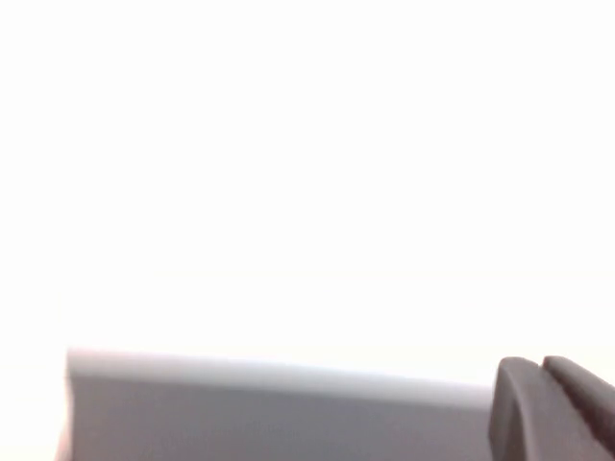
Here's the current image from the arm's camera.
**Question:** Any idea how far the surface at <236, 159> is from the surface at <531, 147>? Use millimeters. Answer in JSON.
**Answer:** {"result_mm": 246}

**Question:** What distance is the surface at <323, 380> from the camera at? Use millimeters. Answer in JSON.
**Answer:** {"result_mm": 516}

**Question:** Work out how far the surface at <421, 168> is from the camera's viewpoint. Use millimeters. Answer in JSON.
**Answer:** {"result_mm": 488}

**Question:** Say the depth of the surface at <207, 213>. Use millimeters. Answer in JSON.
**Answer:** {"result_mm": 510}

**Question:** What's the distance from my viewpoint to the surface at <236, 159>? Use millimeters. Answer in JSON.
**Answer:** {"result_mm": 497}

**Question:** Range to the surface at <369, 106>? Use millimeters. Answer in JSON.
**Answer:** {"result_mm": 479}

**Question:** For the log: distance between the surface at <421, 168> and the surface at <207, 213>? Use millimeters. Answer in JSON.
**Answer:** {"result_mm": 189}

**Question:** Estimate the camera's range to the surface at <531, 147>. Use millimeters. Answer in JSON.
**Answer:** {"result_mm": 480}

